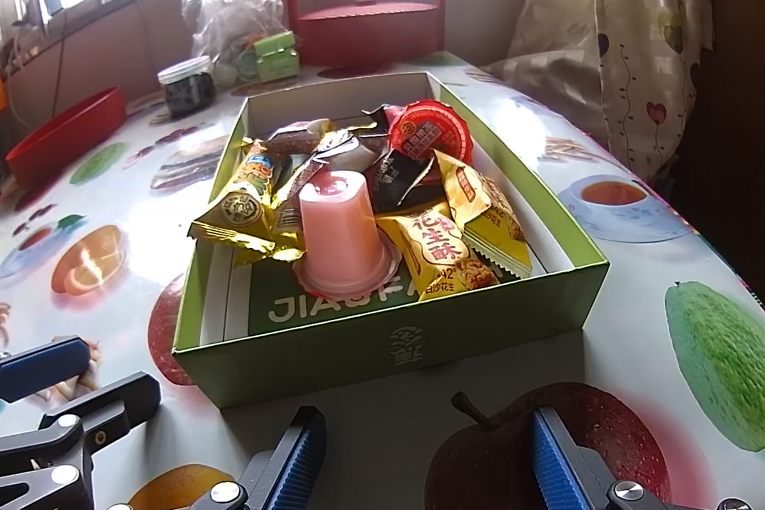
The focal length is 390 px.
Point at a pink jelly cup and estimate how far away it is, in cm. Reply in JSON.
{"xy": [348, 259], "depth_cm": 15.5}
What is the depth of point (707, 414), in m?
0.12
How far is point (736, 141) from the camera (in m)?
0.55
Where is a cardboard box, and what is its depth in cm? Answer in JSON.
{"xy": [369, 342], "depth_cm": 12.0}
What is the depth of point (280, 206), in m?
0.16
